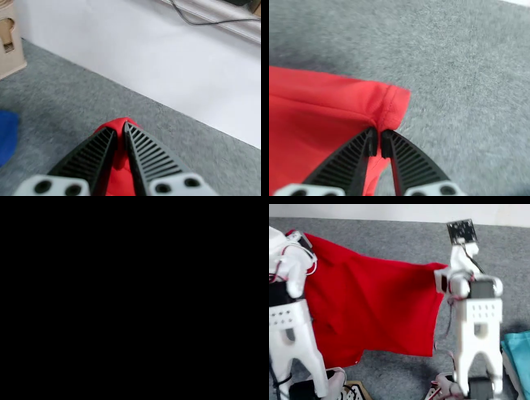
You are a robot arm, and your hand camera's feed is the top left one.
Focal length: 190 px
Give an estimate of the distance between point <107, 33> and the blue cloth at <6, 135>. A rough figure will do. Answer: 30 cm.
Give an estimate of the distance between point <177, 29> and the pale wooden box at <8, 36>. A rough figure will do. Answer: 36 cm.
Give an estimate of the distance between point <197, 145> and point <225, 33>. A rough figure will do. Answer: 24 cm.
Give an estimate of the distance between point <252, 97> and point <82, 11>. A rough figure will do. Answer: 44 cm.
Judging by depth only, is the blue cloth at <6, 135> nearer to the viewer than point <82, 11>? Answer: Yes.
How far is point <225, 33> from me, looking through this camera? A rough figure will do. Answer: 36 cm.
